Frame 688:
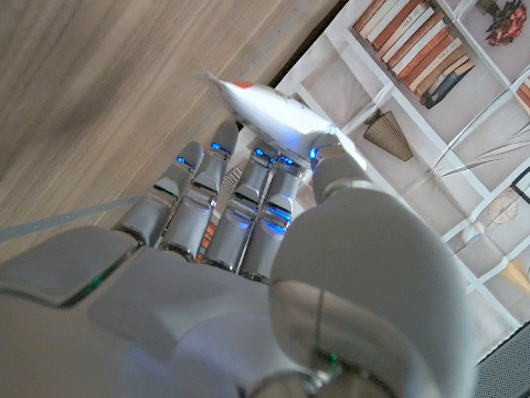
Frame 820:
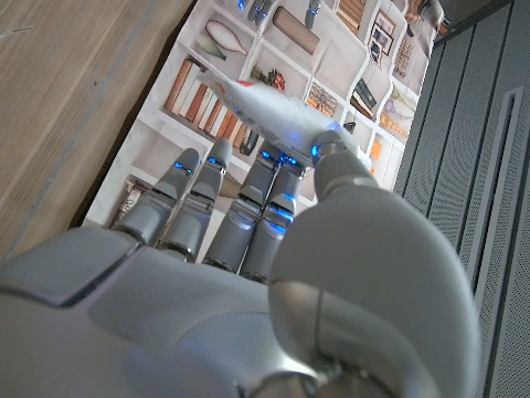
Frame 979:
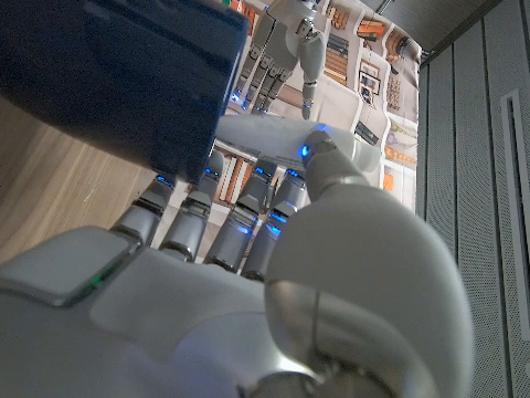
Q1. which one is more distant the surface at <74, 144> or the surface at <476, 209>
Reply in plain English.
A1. Comparing the surface at <476, 209> and the surface at <74, 144>, the more distant object is the surface at <476, 209>.

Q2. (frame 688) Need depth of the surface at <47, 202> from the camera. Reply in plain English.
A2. Looking through the camera, the surface at <47, 202> is about 8.0 in away.

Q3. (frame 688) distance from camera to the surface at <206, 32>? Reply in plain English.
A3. Relative to the camera, the surface at <206, 32> sits at a depth of 8.8 in.

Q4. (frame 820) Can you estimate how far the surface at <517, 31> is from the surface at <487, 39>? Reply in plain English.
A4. The Euclidean distance from the surface at <487, 39> to the surface at <517, 31> measures 6.7 in.

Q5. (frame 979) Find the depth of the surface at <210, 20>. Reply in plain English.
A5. Measured from the camera, the surface at <210, 20> is 3.3 in away.

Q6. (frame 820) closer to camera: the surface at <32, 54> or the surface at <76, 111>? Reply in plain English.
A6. When the surface at <32, 54> and the surface at <76, 111> are compared by distance to the camera, the closer is the surface at <32, 54>.

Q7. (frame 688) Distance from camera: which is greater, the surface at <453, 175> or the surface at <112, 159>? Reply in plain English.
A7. From the camera's viewpoint, the farther of the surface at <453, 175> and the surface at <112, 159> is the surface at <453, 175>.

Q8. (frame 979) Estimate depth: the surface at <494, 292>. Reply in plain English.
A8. The z-distance from the camera to the surface at <494, 292> is 48.8 in.

